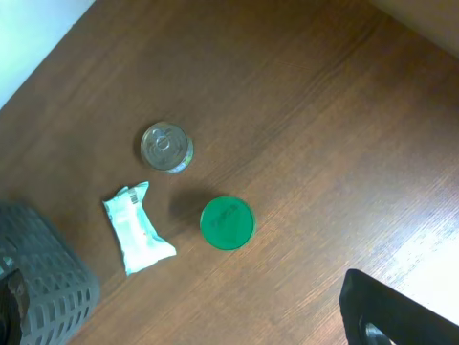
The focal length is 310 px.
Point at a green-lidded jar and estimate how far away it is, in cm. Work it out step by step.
Position in the image: (226, 222)
Edge pixels: (227, 195), (227, 250)
Size in the image = 250 - 195 = 55 px
True size ≈ 6.5 cm
Distance from the camera = focal length · true size / size in the image = 310 · 6.5 / 55 = 36.6 cm
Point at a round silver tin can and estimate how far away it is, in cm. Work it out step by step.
Position in the image: (167, 149)
Edge pixels: (147, 129), (185, 167)
Size in the image = √((185 - 147)² + (167 - 129)²) = 54 px
True size ≈ 8.1 cm
Distance from the camera = focal length · true size / size in the image = 310 · 8.1 / 54 = 46.5 cm
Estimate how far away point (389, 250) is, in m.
0.399
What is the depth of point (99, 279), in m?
0.497
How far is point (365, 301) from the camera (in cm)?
8.2
